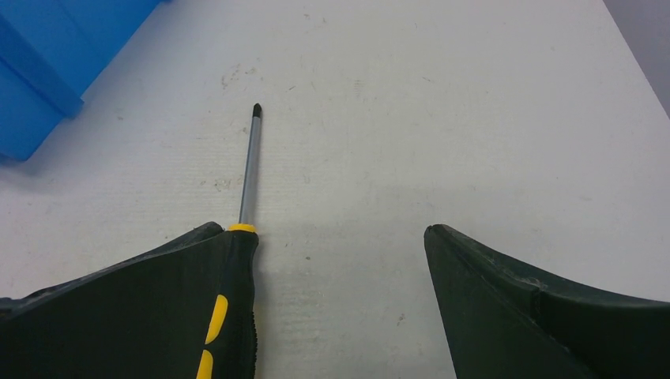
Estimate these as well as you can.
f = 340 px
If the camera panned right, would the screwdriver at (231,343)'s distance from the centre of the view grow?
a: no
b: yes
b: yes
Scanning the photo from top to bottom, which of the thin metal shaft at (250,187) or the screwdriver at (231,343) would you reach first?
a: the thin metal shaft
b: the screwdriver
a: the thin metal shaft
